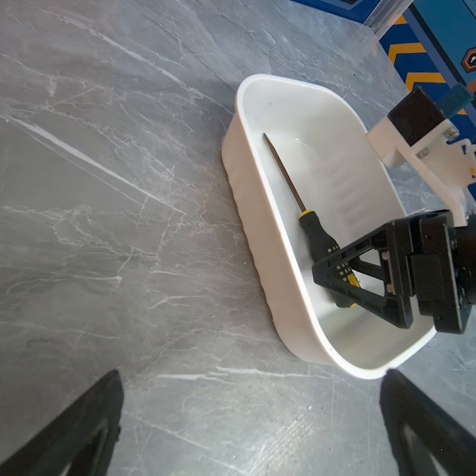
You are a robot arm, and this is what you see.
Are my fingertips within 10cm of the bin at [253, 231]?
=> No.
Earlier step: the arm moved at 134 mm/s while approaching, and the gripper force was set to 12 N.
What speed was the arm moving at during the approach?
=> 134 mm/s
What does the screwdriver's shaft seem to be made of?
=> It seems to be made of metal.
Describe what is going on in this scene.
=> A white container with rounded corners sits on a grey surface with pale, marble-like veins, and a screwdriver lies inside it. A black robotic gripper with open-framed fingers reaches over the container from the right. Dark, blurry gripper fingers show at the bottom edge, and blue and yellow patterned items are at the top right.
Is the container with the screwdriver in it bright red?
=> No, it's white.
